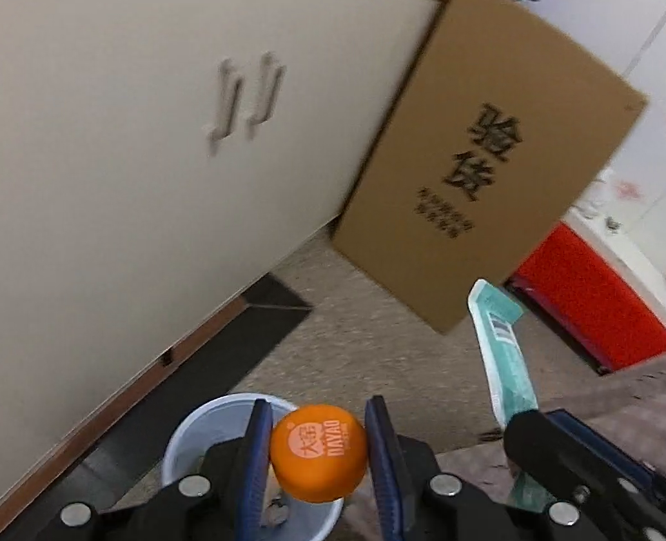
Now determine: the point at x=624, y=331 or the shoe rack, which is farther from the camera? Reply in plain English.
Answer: I can't find the shoe rack in this picture.
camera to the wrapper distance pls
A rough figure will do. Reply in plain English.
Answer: Approximately 139 millimetres.
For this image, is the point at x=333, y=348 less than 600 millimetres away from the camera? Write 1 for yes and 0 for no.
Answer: 0
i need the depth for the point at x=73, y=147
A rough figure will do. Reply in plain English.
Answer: I'd estimate 272 millimetres.
